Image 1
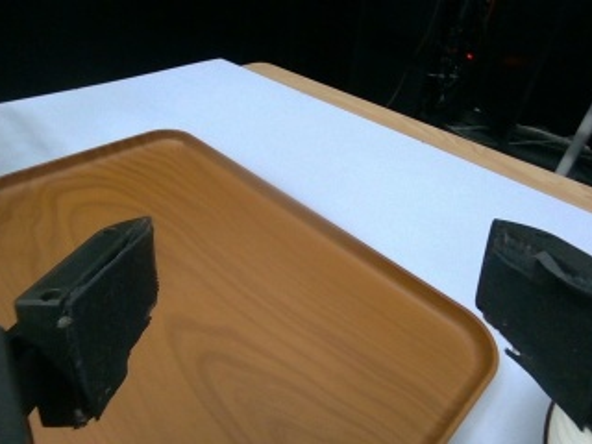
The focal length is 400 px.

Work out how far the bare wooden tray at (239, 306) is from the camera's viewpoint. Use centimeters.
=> approx. 26.3 cm
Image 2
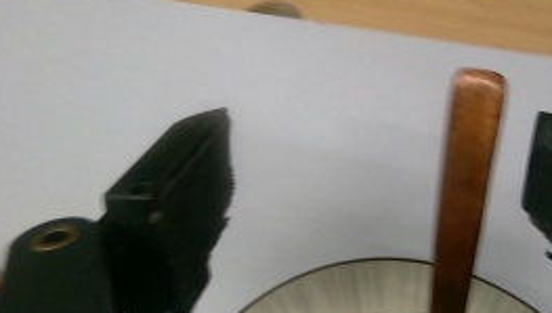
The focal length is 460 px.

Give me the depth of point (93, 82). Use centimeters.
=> approx. 32.5 cm
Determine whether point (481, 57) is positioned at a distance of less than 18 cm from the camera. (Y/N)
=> N
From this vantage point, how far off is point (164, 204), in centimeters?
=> approx. 7.2 cm
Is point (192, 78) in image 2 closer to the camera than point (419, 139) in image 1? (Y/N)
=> Y
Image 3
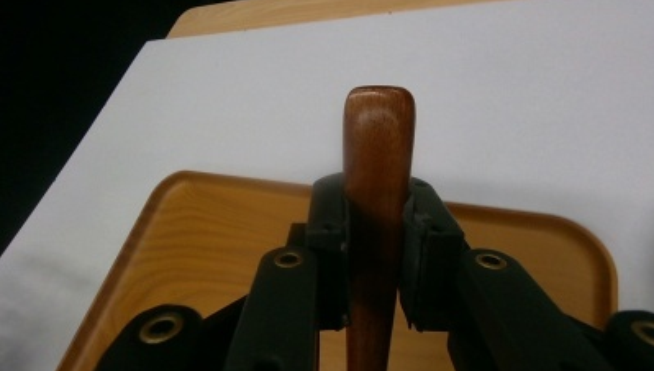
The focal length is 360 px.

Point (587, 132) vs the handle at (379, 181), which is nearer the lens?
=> the handle at (379, 181)
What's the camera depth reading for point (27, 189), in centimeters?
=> approx. 76.5 cm
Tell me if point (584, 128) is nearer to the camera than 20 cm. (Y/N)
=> N
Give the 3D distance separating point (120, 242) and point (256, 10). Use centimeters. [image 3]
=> approx. 37.0 cm
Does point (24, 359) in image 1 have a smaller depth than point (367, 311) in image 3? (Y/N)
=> Y
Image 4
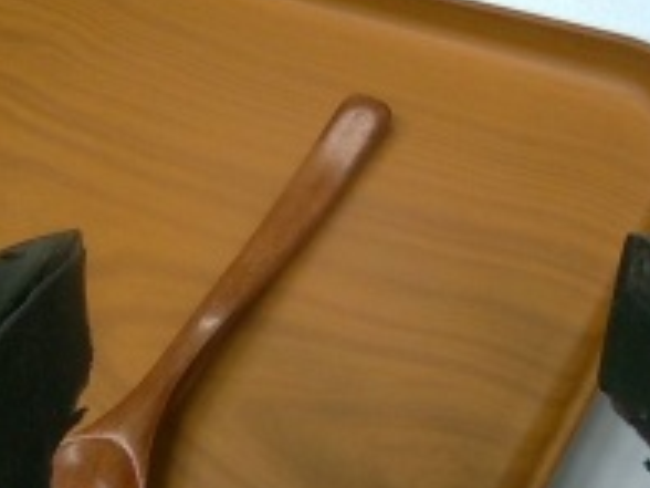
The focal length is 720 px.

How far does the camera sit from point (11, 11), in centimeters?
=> approx. 29.4 cm
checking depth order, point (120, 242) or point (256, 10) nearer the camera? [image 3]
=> point (120, 242)
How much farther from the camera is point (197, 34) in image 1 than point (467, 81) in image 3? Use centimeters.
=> 96.7 cm
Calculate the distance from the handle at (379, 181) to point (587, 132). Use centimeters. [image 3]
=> approx. 23.4 cm
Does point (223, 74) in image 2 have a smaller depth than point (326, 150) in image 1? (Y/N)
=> Y
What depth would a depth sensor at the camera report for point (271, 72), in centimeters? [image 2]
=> approx. 30.5 cm
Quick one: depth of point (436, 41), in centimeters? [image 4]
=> approx. 23.3 cm
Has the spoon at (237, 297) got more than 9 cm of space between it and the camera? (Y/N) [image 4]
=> Y
